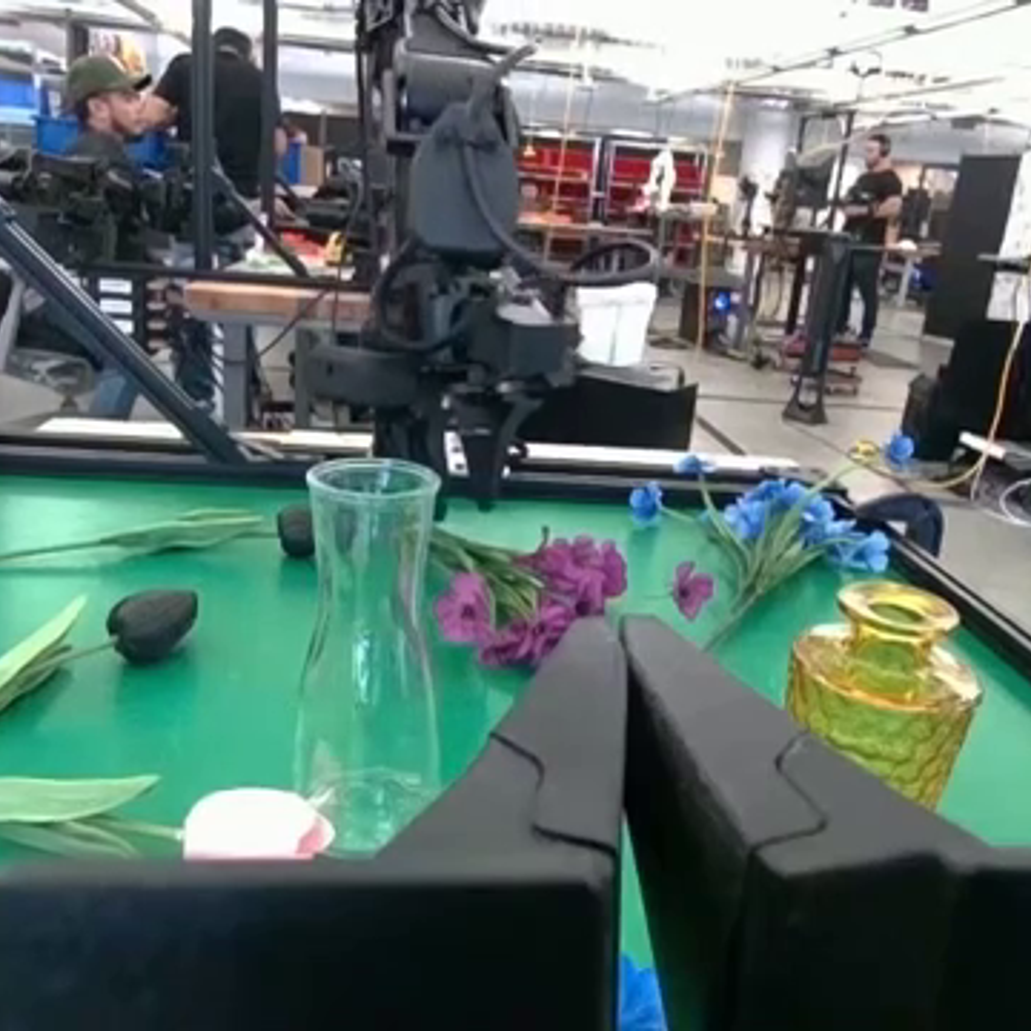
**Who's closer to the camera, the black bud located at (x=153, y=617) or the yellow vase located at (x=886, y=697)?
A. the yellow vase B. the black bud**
A

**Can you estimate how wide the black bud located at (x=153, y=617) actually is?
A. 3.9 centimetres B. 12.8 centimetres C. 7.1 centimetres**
A

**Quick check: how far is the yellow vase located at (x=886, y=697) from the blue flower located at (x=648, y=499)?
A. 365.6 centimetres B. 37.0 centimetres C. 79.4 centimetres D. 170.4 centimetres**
B

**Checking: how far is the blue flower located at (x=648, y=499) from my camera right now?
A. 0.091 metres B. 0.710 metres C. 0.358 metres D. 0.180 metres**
B

